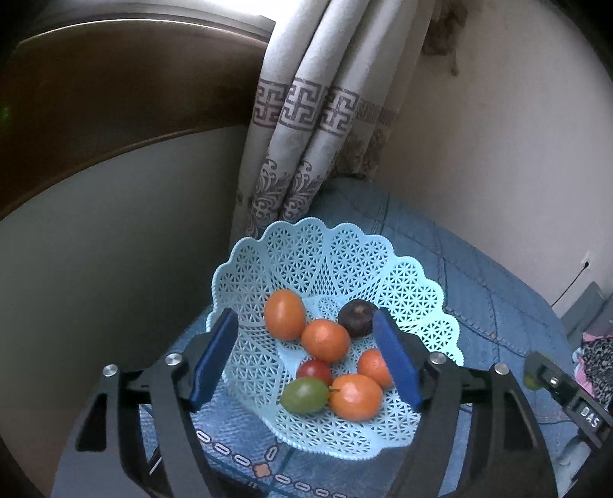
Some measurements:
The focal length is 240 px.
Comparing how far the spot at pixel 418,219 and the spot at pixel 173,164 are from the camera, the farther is the spot at pixel 418,219.
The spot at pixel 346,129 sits 0.216 metres from the camera.
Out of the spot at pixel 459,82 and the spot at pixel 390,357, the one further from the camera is the spot at pixel 459,82.
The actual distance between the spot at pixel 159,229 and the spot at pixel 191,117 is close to 0.122 metres.
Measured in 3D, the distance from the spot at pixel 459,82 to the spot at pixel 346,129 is 1.015 metres.
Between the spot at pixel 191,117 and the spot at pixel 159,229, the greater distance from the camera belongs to the spot at pixel 159,229.
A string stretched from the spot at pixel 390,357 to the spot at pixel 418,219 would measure 0.449 metres.
